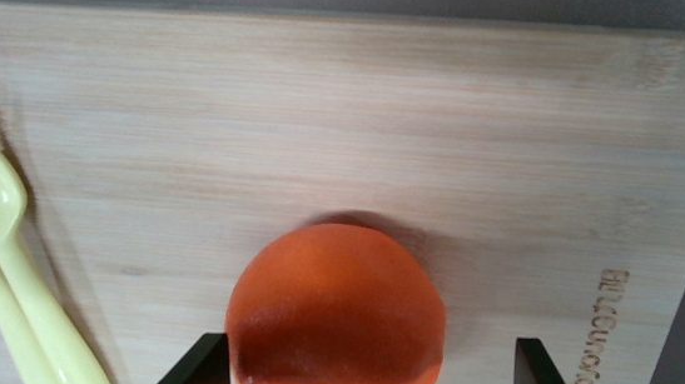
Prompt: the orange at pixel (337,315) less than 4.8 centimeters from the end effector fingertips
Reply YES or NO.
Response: YES

